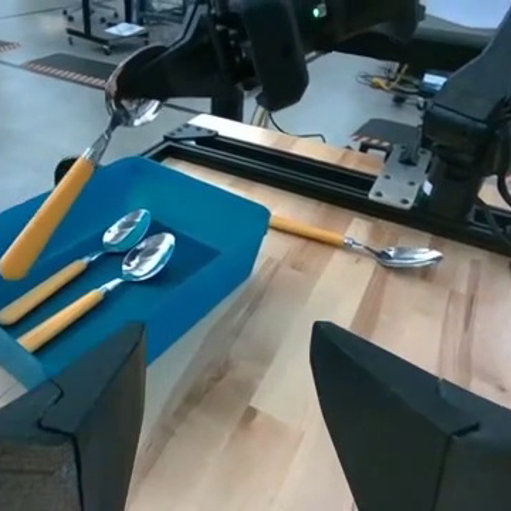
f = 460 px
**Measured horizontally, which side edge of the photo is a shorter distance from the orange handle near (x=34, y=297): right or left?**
Left

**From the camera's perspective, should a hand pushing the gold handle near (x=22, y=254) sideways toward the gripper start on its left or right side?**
Left

